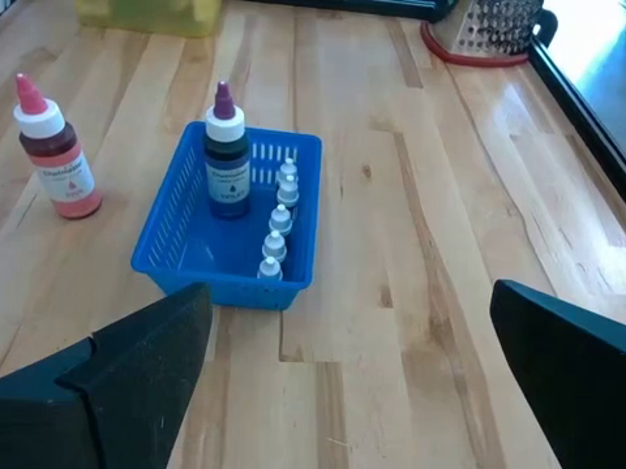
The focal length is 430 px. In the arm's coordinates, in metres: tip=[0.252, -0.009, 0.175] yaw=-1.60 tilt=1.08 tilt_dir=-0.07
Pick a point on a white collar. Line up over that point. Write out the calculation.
White collar: pixel (39, 123)
Going straight down, the gripper lands: below the image
Offset right in the image ≈ -0.193 m
Offset up in the image ≈ 0.182 m
Image right, in the arm's axes = (cos(yaw), sin(yaw)) = (cos(-1.60), sin(-1.60)) = (-0.029, -1.000)
Image up, in the arm's axes = (-sin(yaw), cos(yaw)) = (1.000, -0.029)
Move = offset right × image right + offset up × image up = -0.193 × (-0.029, -1.000) + 0.182 × (1.000, -0.029) = (0.188, 0.188) m
New position = tip + move = (0.252, -0.009) + (0.188, 0.188) = (0.440, 0.179) m
Distance to move = √(0.188² + 0.188²) = 0.266 m
Lined up before moving (within 0.02 m)? 0.266 ≥ 0.02, so no
